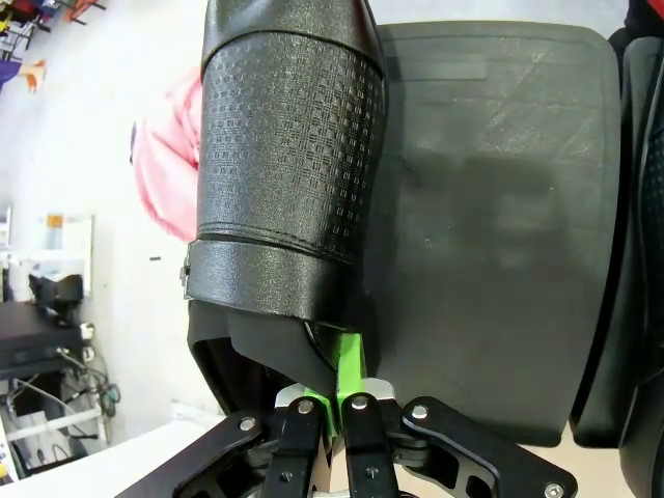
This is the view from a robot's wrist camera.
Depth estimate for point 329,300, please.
about 0.116 m
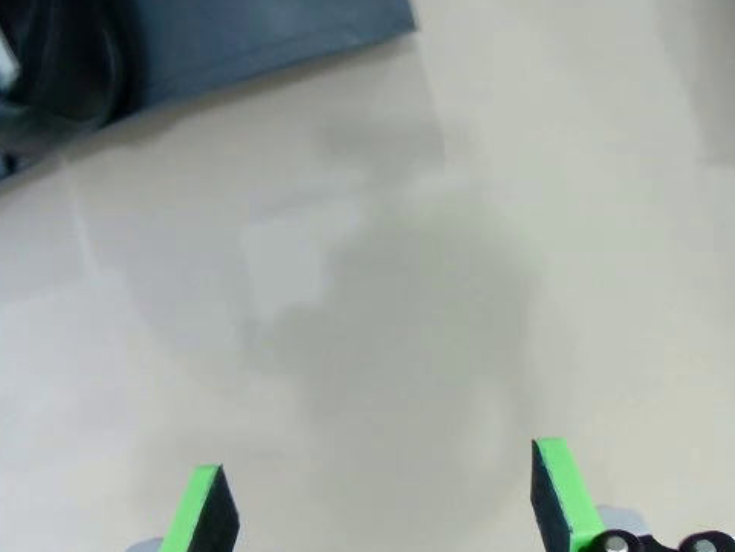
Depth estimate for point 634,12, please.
about 0.284 m
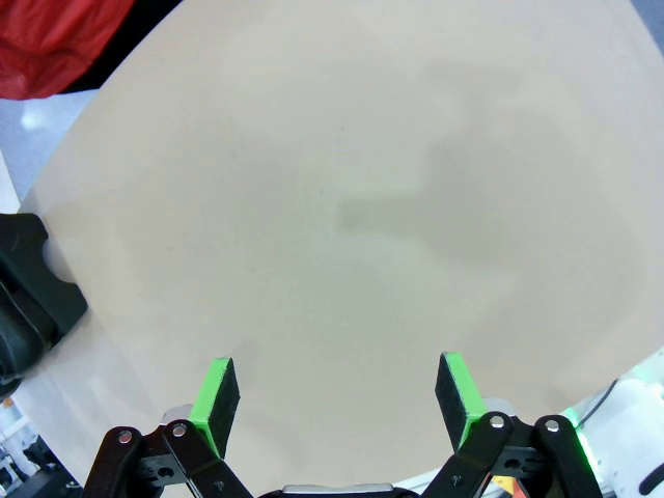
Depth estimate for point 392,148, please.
about 0.314 m
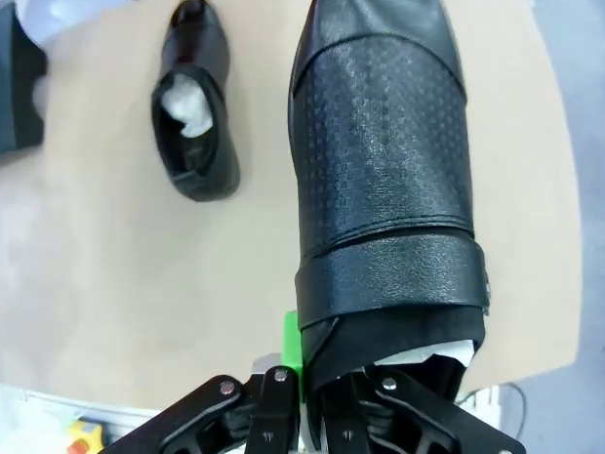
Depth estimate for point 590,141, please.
about 1.044 m
